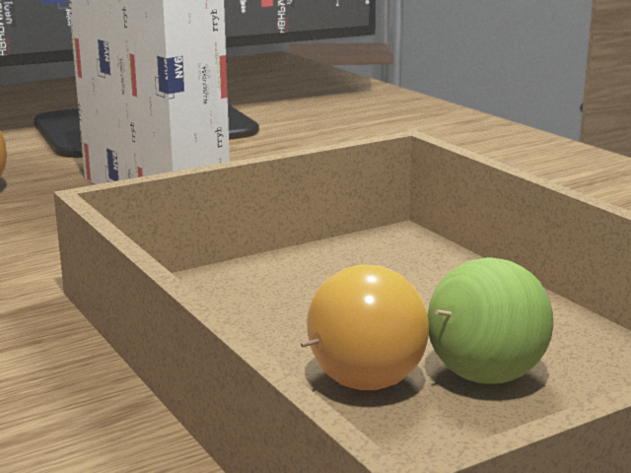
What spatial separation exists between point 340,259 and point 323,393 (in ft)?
0.654

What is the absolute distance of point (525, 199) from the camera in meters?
0.711

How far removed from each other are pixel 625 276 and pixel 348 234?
24.0cm

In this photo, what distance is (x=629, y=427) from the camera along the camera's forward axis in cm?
42.7

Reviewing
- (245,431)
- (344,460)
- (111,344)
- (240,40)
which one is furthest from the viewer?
(240,40)

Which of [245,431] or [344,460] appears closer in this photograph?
[344,460]

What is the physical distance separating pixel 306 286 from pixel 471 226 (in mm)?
142

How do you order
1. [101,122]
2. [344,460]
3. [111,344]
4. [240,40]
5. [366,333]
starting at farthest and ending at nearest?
[240,40] > [101,122] > [111,344] > [366,333] > [344,460]

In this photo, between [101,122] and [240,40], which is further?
[240,40]

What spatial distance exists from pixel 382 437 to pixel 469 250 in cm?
27.4

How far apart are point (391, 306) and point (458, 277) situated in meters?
0.047

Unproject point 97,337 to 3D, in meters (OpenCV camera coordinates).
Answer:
(-0.139, 0.064, 0.650)

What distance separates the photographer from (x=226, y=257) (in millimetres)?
760

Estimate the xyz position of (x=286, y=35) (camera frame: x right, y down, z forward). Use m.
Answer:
(-0.033, -0.227, 1.156)

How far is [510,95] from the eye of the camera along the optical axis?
395.2 centimetres

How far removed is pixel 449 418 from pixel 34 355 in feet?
0.847

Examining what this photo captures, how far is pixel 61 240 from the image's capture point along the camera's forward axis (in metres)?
0.692

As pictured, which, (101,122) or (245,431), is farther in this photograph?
(101,122)

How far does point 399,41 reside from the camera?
7.256ft

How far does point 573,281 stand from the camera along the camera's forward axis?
0.686m

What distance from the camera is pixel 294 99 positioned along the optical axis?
4.117 ft

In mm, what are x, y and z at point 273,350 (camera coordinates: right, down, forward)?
(-26, 70, 626)

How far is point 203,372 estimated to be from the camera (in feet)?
1.670
